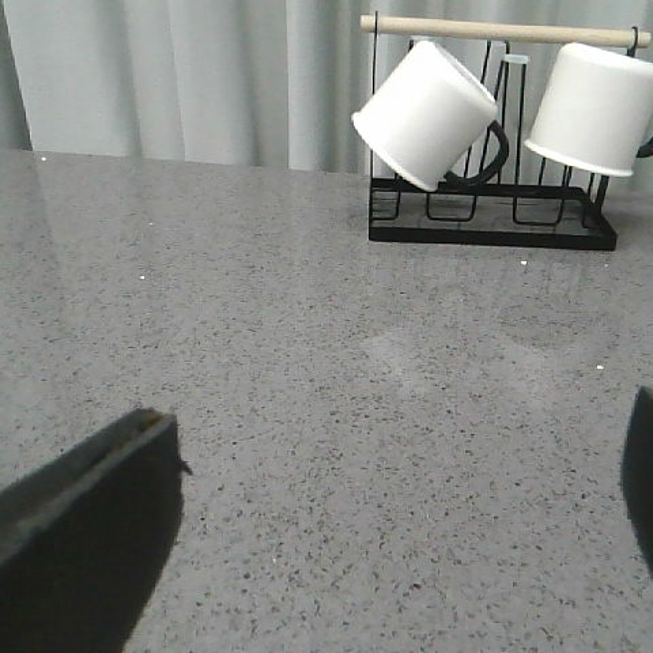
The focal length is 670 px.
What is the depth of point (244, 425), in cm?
37.5
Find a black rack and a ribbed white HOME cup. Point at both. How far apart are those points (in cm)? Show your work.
Black rack: pixel (516, 214), depth ≈ 64.7 cm
Ribbed white HOME cup: pixel (431, 109), depth ≈ 51.0 cm
Difference across the image ≈ 10.8 cm
Depth difference = 64.7 - 51.0 = 13.7 cm
Distance = sqrt(difference across the image^2 + depth difference^2) = sqrt(10.8^2 + 13.7^2) = 17.4 cm
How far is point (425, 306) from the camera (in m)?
0.502
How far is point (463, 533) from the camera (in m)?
0.315
